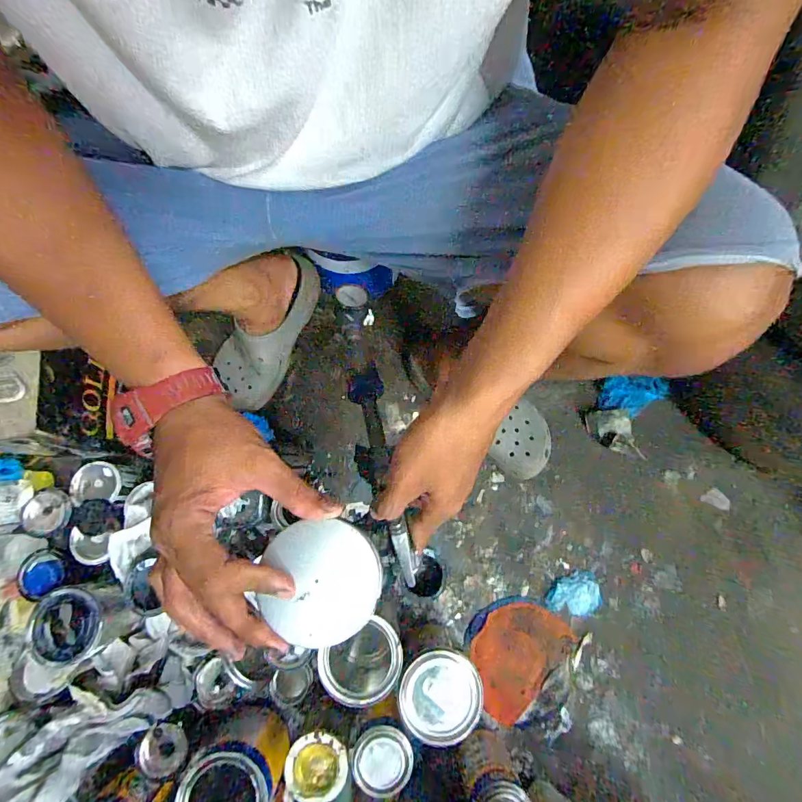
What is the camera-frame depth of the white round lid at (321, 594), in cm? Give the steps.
Edge pixels: (320, 519), (320, 649)
Physical span across the line of sight ≈ 8.3 cm
Span in pixels = 649 - 519 = 130 px
Focal length ≈ 420 px
Distance from the camera = focal length · physical span / span in pixels = 420 · 8.3 / 130 = 26.8 cm
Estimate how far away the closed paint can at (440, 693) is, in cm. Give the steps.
Edge pixels: (437, 624), (437, 748)
Physical span across the line of sight ≈ 16.9 cm
Span in pixels = 748 - 624 = 124 px
Distance from the camera = focal length · physical span / span in pixels = 420 · 16.9 / 124 = 57.2 cm
